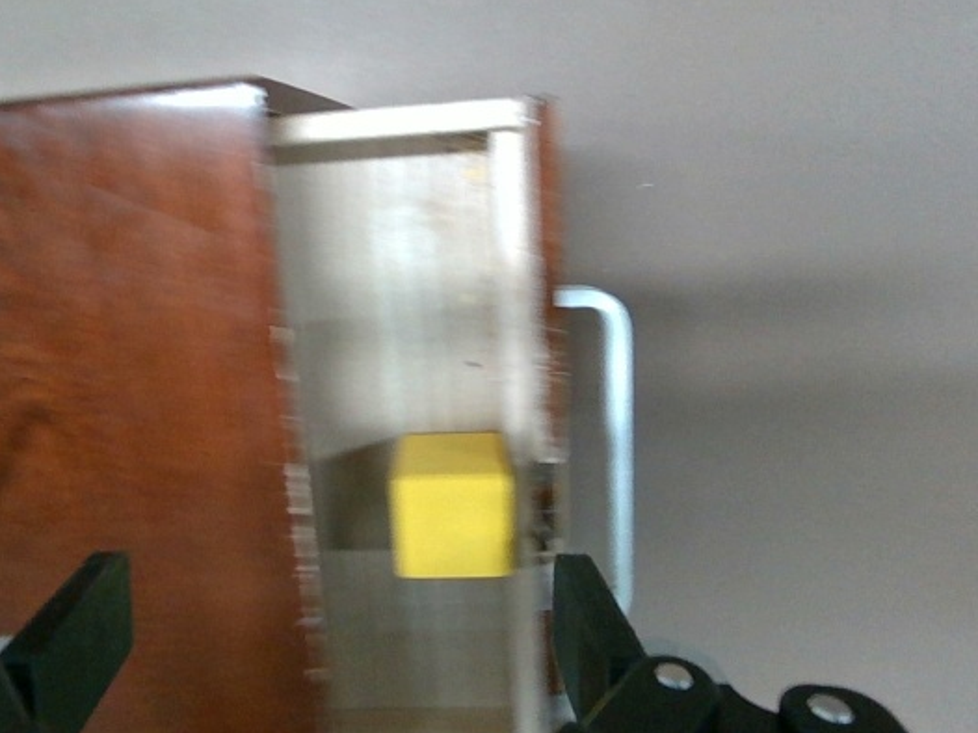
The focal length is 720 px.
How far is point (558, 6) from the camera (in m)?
0.421
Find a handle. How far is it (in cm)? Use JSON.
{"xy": [616, 412], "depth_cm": 46.5}
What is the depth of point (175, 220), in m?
0.258
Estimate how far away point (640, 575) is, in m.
0.489
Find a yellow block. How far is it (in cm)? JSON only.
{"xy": [450, 486], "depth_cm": 30.8}
